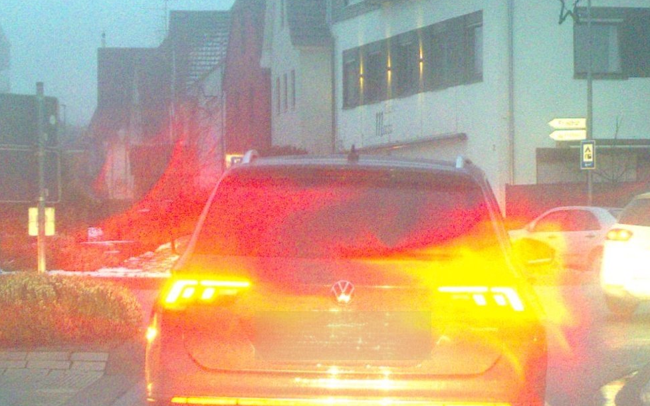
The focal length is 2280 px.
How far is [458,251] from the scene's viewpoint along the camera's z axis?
9.56 m

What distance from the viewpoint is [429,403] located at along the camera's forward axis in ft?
31.1

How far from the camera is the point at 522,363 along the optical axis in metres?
9.57

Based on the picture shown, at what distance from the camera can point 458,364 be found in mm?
9500

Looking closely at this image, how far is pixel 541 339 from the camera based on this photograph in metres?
9.67

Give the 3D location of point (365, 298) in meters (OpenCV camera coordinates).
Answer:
(0.17, 0.40, 9.56)

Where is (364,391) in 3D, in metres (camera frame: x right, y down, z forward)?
(0.16, 0.78, 9.50)

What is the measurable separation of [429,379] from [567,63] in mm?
45557

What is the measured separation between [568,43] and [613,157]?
14.3 feet

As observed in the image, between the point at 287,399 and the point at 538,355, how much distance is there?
1073mm

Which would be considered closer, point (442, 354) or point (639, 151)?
point (442, 354)

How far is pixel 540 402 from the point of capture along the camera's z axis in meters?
9.49

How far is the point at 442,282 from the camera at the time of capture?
31.4 ft

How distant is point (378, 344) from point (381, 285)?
0.25 meters

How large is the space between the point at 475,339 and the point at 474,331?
0.04 metres

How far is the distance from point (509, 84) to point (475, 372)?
45641 mm

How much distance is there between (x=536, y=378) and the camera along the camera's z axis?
9.46m

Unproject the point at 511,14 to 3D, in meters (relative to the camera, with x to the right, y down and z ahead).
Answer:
(4.50, -4.51, 54.91)

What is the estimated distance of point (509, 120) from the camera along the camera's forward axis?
181ft
